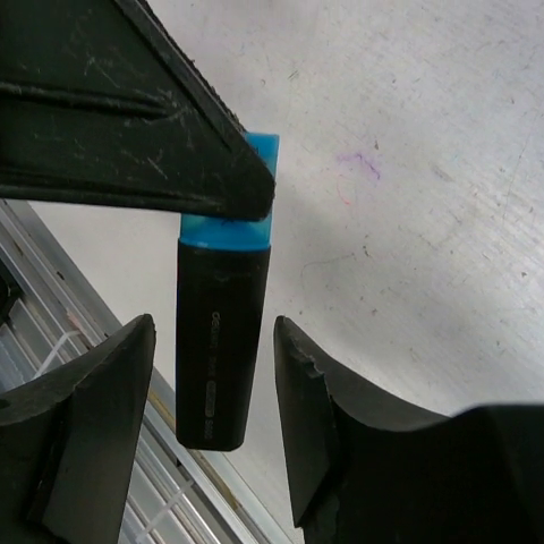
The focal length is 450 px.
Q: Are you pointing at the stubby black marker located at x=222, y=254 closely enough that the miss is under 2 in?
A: Yes.
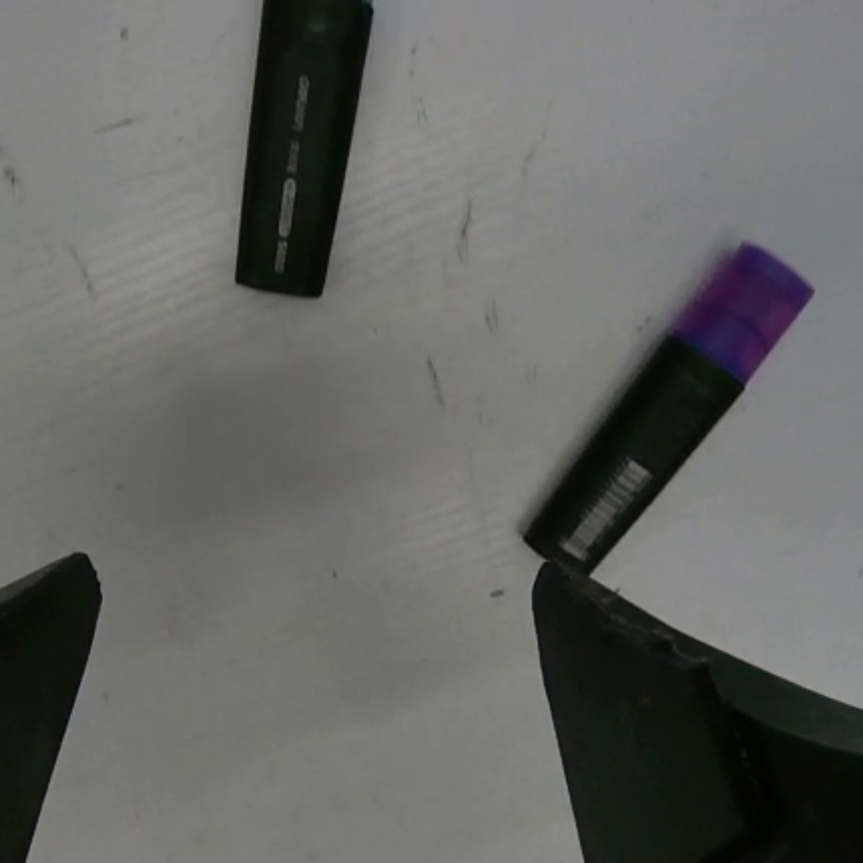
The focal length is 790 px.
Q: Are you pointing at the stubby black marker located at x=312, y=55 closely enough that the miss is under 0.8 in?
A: No.
